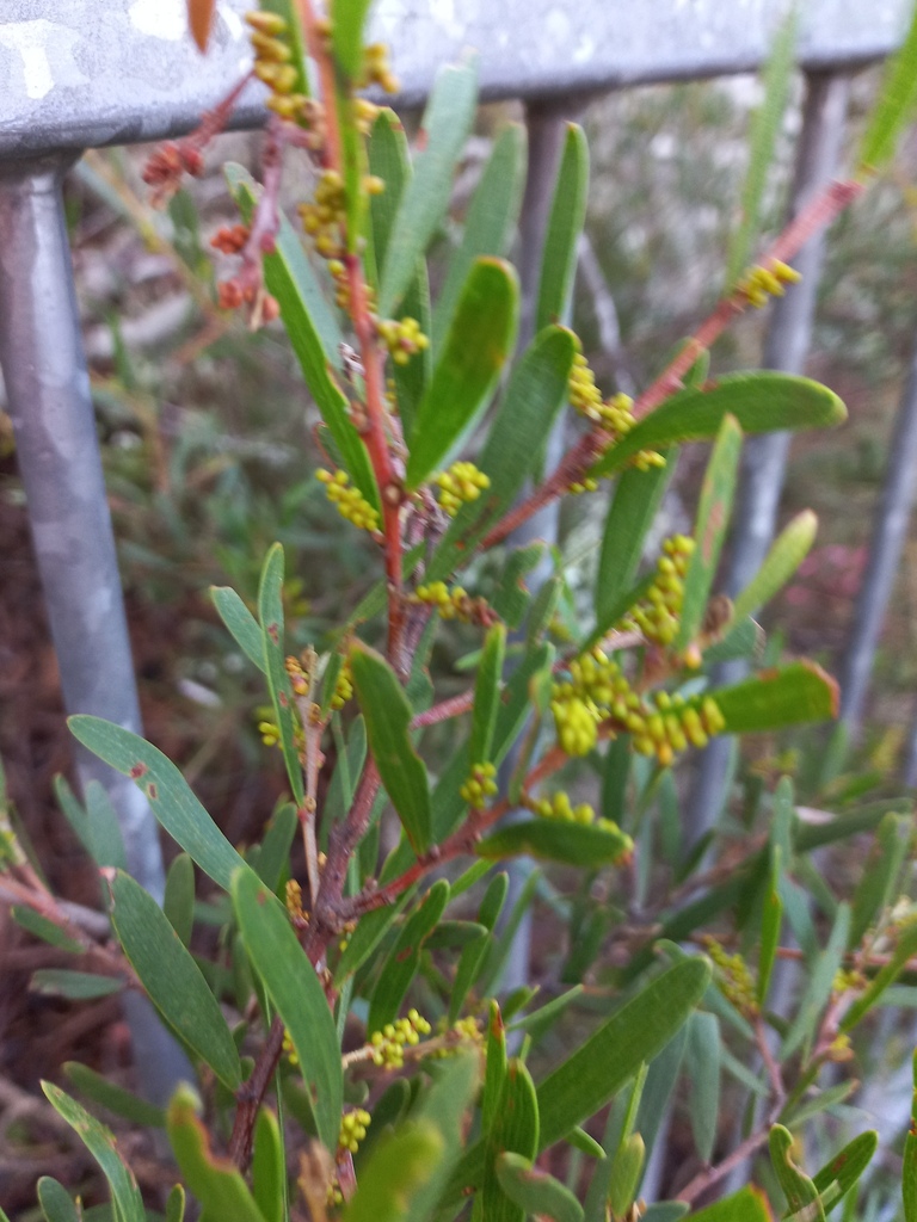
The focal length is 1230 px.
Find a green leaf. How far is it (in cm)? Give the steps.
Pixel: (309, 334)
Edges: (237, 165), (375, 507)
Size in pixels = sqrt((375 - 237)**2 + (507 - 165)**2) = 369 px
Real size ~ 8.5 cm
Depth = focal length * real size / size in pixels = 1230 * 8.5 / 369 = 28.3 cm
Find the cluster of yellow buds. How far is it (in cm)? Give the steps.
Pixel: (277, 66)
Edges: (258, 11), (306, 124)
Size in pixels = sqrt((306 - 258)**2 + (124 - 11)**2) = 123 px
Real size ~ 2.4 cm
Depth = focal length * real size / size in pixels = 1230 * 2.4 / 123 = 24.0 cm
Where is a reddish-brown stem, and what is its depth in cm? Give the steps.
Pixel: (683, 357)
Edges: (486, 548), (853, 181)
Size in pixels = sqrt((853 - 486)**2 + (548 - 181)**2) = 519 px
Real size ~ 12.2 cm
Depth = focal length * real size / size in pixels = 1230 * 12.2 / 519 = 28.9 cm
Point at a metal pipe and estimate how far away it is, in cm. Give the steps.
Pixel: (773, 445)
Edges: (694, 843), (834, 79)
Size in pixels = sqrt((834 - 694)**2 + (843 - 79)**2) = 777 px
Real size ~ 42.6 cm
Depth = focal length * real size / size in pixels = 1230 * 42.6 / 777 = 67.4 cm
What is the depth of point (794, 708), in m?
0.239
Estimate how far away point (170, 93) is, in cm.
32.9
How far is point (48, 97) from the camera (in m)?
0.308
